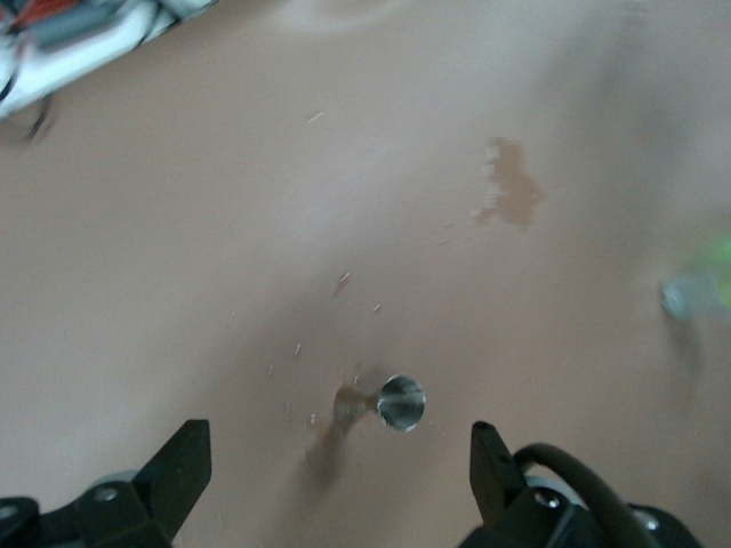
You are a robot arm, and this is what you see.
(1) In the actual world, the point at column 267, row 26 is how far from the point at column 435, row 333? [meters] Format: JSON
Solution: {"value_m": 0.448}
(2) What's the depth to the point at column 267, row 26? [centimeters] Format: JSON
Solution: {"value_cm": 56.3}
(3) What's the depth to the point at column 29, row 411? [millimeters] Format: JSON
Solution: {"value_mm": 375}
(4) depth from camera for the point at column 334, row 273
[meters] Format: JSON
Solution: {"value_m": 0.522}
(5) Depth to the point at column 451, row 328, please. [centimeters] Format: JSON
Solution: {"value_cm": 57.4}
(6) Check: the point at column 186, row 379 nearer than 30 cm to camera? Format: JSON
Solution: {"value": false}
